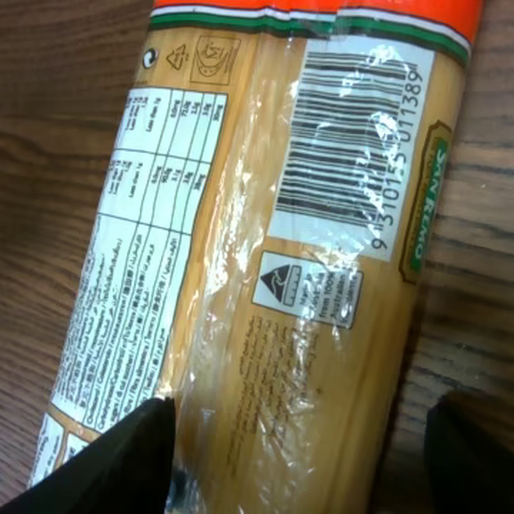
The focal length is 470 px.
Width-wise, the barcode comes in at 0.025 m.
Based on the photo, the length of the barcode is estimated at 0.039 m.
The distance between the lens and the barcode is 0.093 m.
